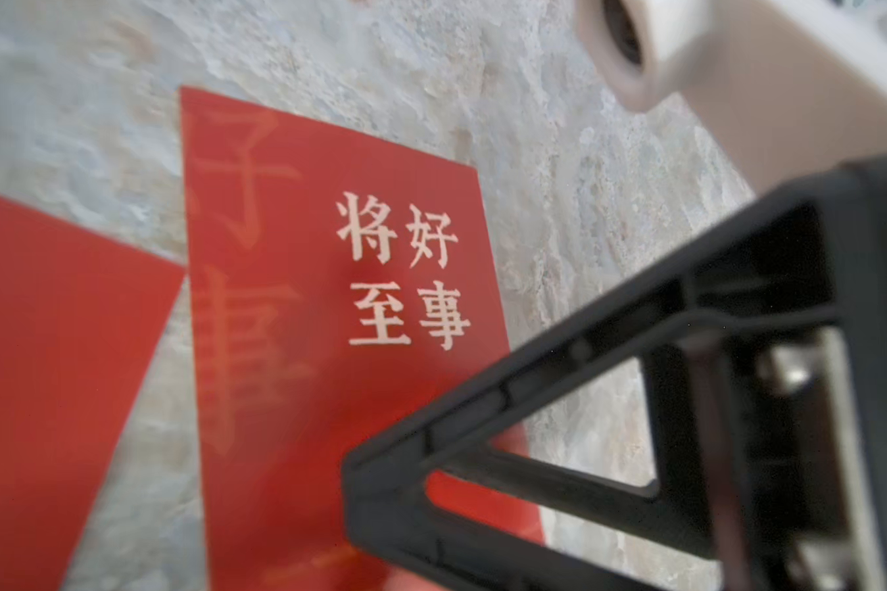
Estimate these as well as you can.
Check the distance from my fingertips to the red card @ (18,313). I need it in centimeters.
about 10.4 cm

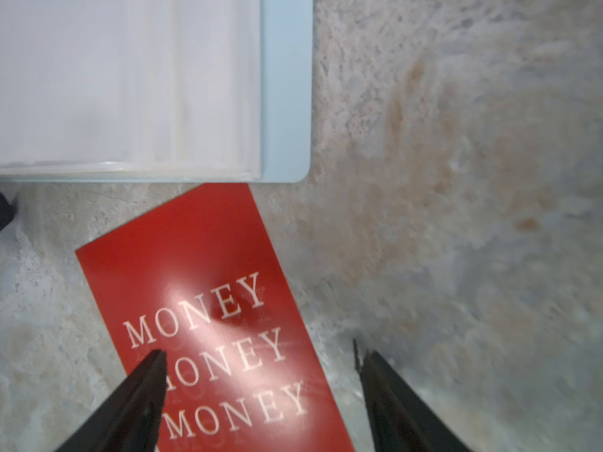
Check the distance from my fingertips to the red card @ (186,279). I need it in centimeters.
about 5.0 cm

